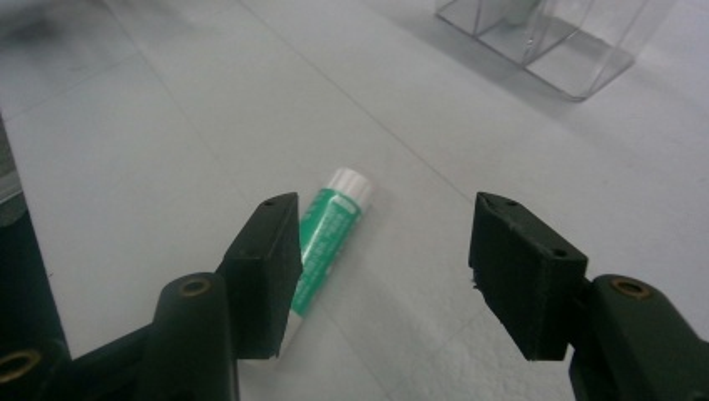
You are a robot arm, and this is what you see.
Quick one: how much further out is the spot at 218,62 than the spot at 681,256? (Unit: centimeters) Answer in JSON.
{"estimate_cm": 10.3}

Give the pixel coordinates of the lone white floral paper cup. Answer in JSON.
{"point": null}

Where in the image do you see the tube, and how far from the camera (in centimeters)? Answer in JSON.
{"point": [328, 236], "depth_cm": 16.4}

